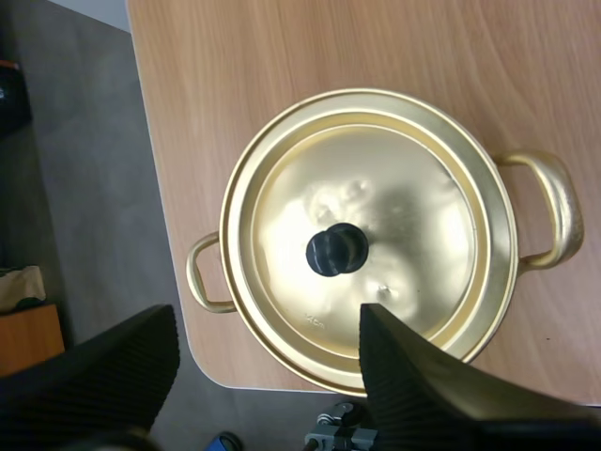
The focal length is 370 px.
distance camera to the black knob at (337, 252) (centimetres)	17.8
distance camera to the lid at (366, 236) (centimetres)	20.1
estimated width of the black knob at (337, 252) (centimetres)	3.2
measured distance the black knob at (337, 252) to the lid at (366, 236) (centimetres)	3.0
